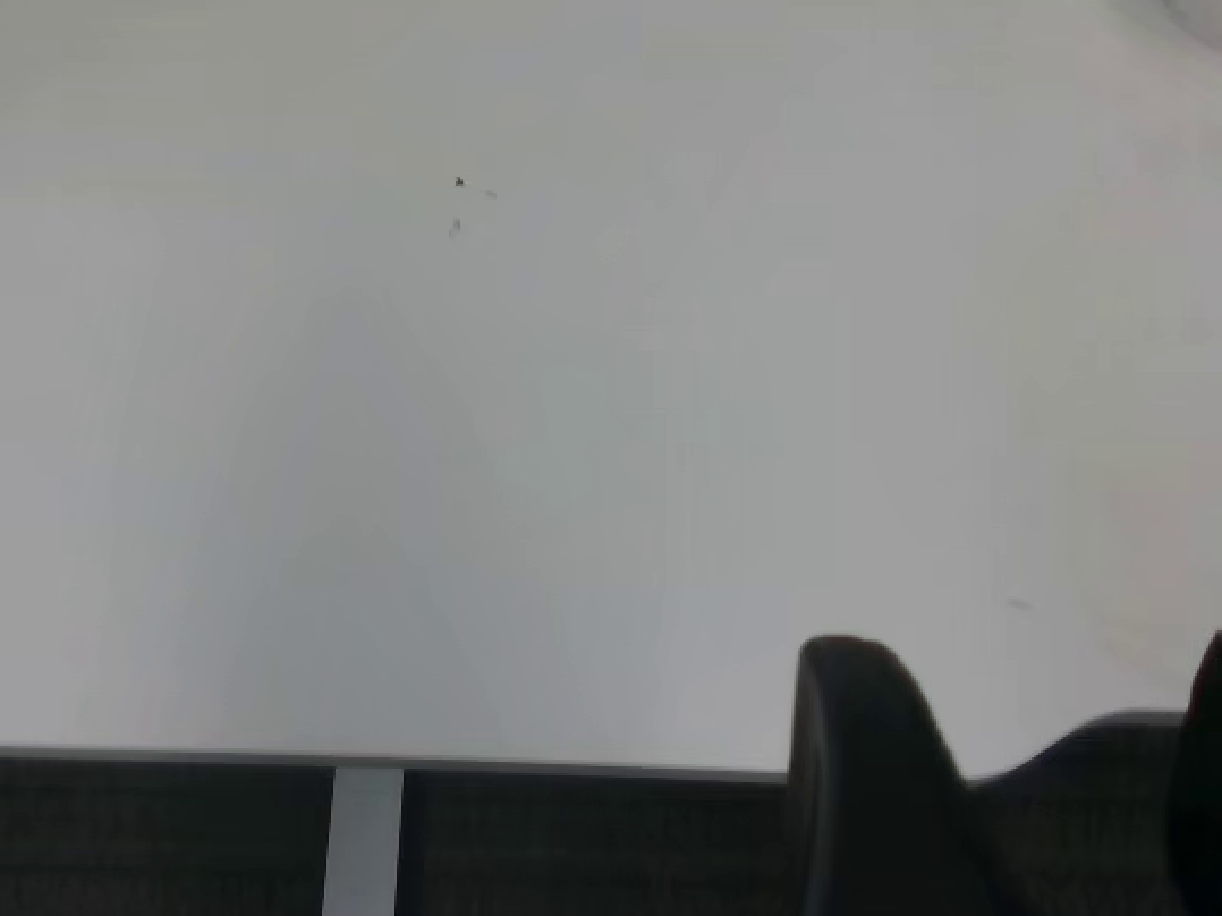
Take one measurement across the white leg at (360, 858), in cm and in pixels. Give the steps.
True size ≈ 5.9 cm
Edges: (328, 857), (396, 861)
Size in the image = √((396 − 328)² + (861 − 857)²) = 68 px
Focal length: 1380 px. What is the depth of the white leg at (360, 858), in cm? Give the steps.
Distance = focal length × true size ÷ size in the image = 1380 × 5.9 ÷ 68 = 119.7 cm
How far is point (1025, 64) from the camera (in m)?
0.595
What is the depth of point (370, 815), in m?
1.224
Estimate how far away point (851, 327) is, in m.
0.540
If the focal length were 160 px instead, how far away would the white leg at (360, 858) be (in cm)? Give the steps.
Distance = focal length × true size ÷ size in the image = 160 × 5.9 ÷ 68 = 13.9 cm
